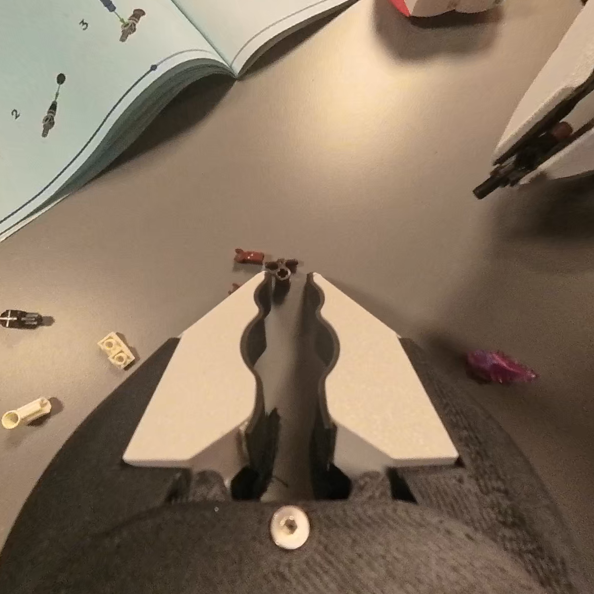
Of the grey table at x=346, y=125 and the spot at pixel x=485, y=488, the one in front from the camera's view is the spot at pixel x=485, y=488.
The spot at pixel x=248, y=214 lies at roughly 6.4 inches from the camera.
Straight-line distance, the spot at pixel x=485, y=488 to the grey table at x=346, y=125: 6.7 inches.
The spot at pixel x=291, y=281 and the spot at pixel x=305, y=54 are 5.1 inches apart.
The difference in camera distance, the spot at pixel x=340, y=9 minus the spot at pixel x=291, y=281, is 1.3 inches.
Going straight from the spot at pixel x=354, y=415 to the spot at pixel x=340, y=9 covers 8.8 inches.
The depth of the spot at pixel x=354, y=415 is 2.8 inches.
